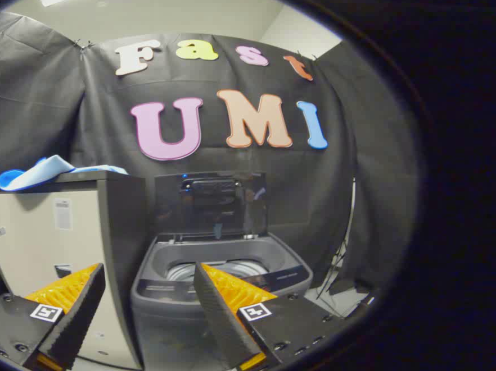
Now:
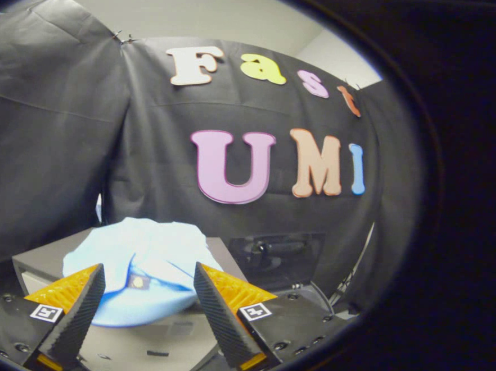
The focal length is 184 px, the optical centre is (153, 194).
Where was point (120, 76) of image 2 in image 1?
[77, 75]
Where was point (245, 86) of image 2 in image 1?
[177, 66]
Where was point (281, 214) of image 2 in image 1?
[222, 166]
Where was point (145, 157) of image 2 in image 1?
[97, 132]
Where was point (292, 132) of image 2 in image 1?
[219, 93]
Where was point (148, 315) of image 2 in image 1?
[32, 177]
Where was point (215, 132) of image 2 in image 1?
[149, 104]
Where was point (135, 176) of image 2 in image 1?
[88, 147]
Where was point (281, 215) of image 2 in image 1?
[222, 166]
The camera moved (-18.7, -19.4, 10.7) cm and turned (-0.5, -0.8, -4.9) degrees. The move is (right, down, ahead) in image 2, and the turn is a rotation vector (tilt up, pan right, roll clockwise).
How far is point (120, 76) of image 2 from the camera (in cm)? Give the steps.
In image 1: (77, 75)
Lens distortion: too large to triangulate
Depth by eye ≈ 57.9 cm
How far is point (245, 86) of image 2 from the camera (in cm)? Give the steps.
In image 1: (177, 66)
Lens distortion: too large to triangulate
Depth by eye ≈ 54.9 cm
